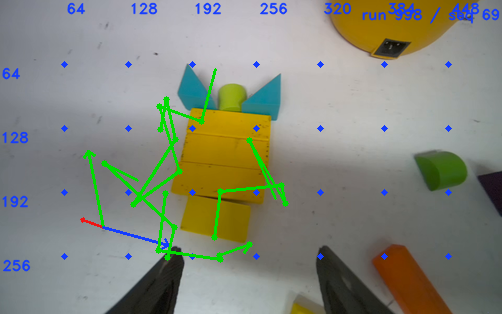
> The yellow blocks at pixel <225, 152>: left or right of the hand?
Left
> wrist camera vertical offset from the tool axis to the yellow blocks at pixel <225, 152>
0.010 metres up
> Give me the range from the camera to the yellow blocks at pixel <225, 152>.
0.181 metres
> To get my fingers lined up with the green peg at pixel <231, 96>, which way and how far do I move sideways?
0.022 metres to the left
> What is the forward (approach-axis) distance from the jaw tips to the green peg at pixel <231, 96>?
0.145 metres
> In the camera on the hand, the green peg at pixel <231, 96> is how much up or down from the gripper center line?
0.055 metres up
